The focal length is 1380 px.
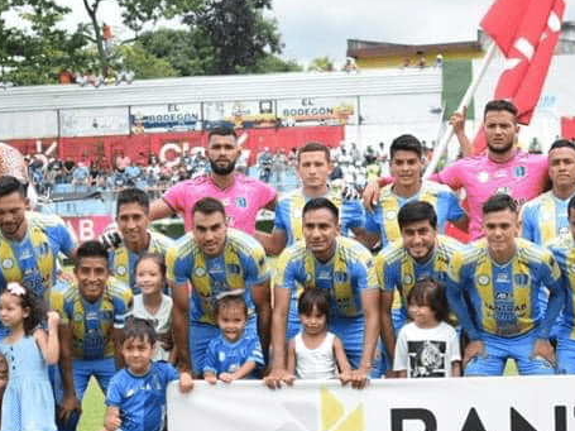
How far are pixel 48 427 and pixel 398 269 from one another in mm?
2196

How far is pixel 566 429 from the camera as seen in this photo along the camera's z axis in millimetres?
7326

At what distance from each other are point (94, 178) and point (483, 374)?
32.4 meters

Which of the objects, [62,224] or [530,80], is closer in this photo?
[62,224]

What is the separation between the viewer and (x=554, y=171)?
28.1ft

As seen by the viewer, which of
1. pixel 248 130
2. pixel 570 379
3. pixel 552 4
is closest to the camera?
pixel 570 379

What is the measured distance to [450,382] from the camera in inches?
290

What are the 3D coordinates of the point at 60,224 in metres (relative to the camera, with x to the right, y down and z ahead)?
(-1.39, 0.06, 8.59)

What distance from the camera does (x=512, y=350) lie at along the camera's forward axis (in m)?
8.08

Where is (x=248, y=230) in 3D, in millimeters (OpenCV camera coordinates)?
(-257, 101, 9182)

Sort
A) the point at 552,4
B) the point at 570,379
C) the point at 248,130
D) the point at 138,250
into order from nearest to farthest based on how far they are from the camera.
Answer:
the point at 570,379, the point at 138,250, the point at 552,4, the point at 248,130

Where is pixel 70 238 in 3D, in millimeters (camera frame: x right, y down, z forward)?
(-1323, 142, 8574)

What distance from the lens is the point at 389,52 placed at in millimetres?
67071

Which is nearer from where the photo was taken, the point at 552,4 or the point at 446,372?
the point at 446,372

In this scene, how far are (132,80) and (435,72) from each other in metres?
11.1

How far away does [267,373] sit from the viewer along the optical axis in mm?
8242

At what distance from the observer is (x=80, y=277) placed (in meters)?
8.14

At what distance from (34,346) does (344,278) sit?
1.82 m

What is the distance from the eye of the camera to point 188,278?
8.33 m

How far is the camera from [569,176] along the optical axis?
8.52 m

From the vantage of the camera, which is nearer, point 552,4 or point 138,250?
point 138,250

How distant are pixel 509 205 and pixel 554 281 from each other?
20.6 inches

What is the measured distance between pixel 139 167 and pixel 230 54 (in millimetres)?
34517
